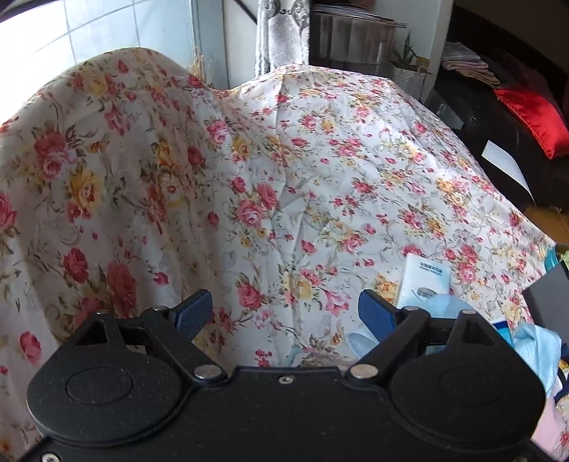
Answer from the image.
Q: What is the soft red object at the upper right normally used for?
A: resting or leaning on
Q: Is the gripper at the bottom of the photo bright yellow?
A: no, it is black
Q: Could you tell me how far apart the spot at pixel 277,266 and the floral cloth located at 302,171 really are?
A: ~13 centimetres
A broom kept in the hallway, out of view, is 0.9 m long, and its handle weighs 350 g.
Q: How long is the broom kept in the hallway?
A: The broom is 0.9 m long.
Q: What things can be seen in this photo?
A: floral fabric, black gripper, red cushion, potted plant, folded cloths, small white packet, light blue material
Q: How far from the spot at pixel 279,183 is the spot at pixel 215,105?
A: ~12 centimetres
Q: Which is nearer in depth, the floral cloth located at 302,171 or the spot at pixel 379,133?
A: the floral cloth located at 302,171
